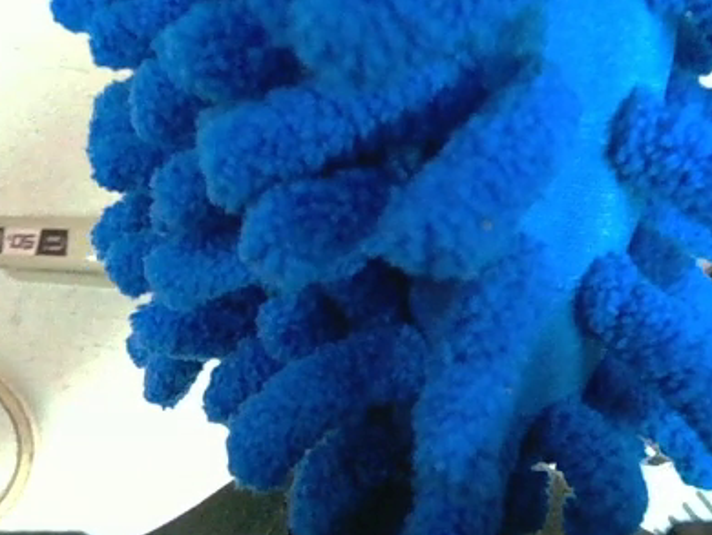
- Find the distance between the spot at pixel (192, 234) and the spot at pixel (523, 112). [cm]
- 3.9 cm
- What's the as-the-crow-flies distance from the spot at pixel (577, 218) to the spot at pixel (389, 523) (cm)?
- 4.1 cm
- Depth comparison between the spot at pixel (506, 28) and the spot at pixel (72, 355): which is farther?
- the spot at pixel (72, 355)
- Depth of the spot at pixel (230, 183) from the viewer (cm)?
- 7.1 cm
